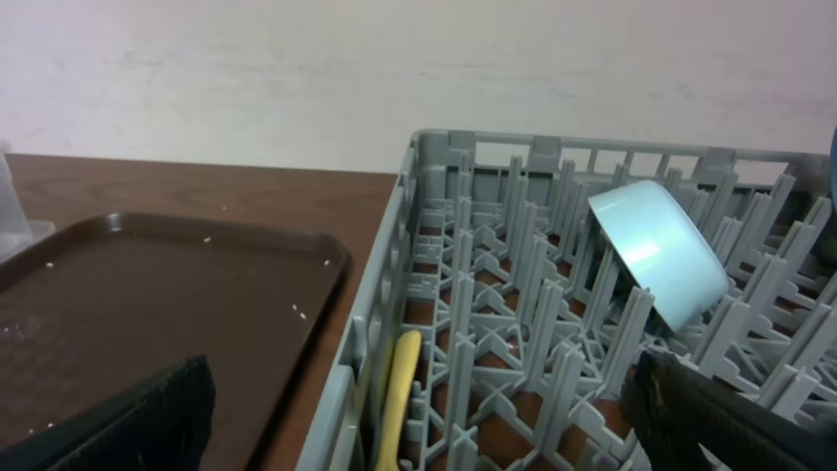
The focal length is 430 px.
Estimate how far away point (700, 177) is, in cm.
46.6
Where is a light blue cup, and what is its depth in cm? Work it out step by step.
Pixel: (654, 249)
Endpoints: (616, 189), (705, 310)
Size in the image = sqrt((705 - 616)^2 + (310 - 189)^2) = 150 px
Actual size: about 10.2 cm
Distance from the camera = focal length * actual size / size in the image = 430 * 10.2 / 150 = 29.2 cm
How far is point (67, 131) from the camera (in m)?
0.622
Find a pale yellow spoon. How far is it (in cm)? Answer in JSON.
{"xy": [402, 385], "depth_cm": 26.5}
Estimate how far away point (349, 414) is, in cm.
19.3
